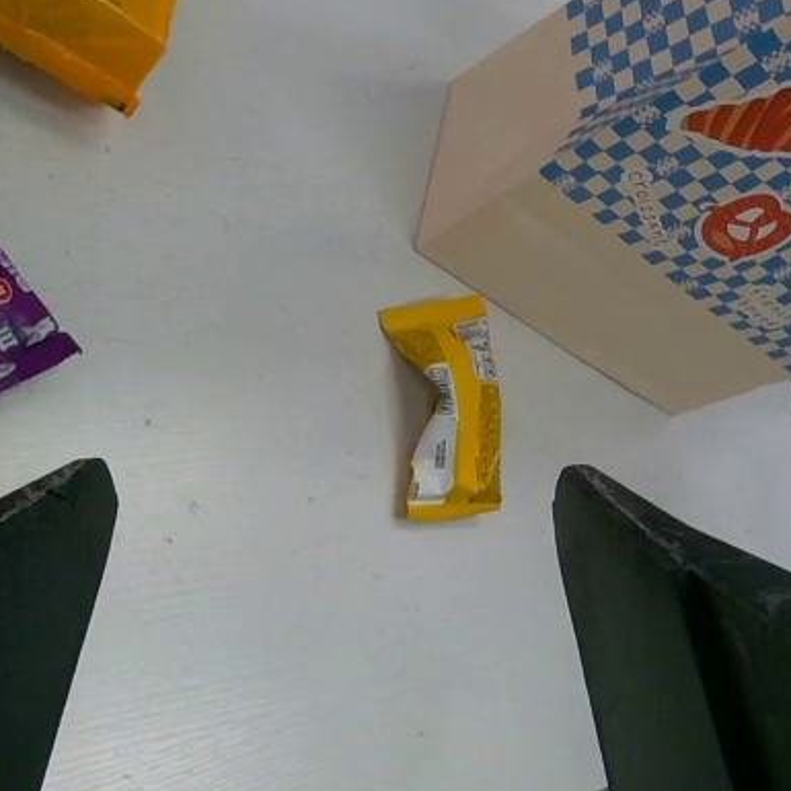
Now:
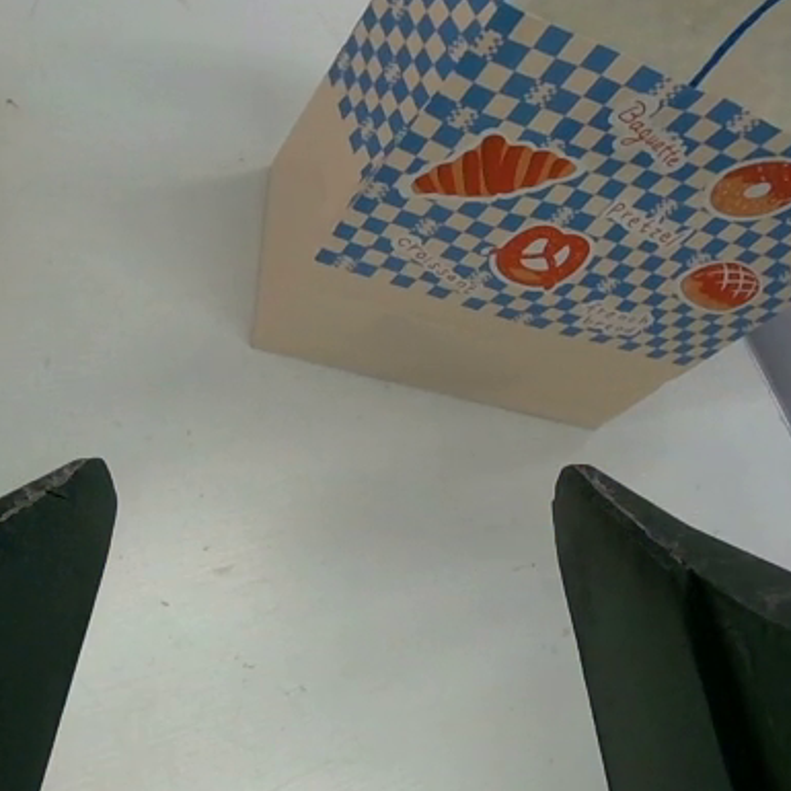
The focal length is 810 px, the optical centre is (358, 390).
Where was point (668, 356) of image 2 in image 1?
[785, 359]
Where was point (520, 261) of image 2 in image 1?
[727, 226]
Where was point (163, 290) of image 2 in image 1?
[336, 181]
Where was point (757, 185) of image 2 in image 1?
out of view
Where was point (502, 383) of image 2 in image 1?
[622, 347]
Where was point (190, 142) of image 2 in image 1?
[368, 37]
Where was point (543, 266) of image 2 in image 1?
[743, 236]
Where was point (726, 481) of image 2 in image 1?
[767, 484]
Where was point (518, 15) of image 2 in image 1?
out of view
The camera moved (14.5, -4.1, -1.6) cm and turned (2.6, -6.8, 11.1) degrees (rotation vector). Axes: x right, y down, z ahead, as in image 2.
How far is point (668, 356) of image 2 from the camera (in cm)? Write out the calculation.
Same point in image 1: (785, 359)
Lens distortion: small
Without the rotation = (785, 359) rotated by (-2.6, 6.8, -11.1) degrees = (903, 298)
Disparity in x = 903 - 668 = 235 px
Pixels from centre = 903 - 358 = 545 px
Depth = (focal length * move right - pixels from centre * move ahead) / disparity = (810 * 14.5 - 545 * (-1.6)) / 235 = (11745 - (-872)) / 235 = 12617 / 235 = 53.7 cm
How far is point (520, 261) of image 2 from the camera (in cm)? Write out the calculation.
Same point in image 1: (727, 226)
Lens distortion: small
Without the rotation = (727, 226) rotated by (-2.6, 6.8, -11.1) degrees = (807, 174)
Disparity in x = 807 - 520 = 287 px
Pixels from centre = 807 - 358 = 449 px
Depth = (focal length * move right - pixels from centre * move ahead) / disparity = (810 * 14.5 - 449 * (-1.6)) / 287 = (11745 - (-718.4)) / 287 = 12463.4 / 287 = 43.4 cm
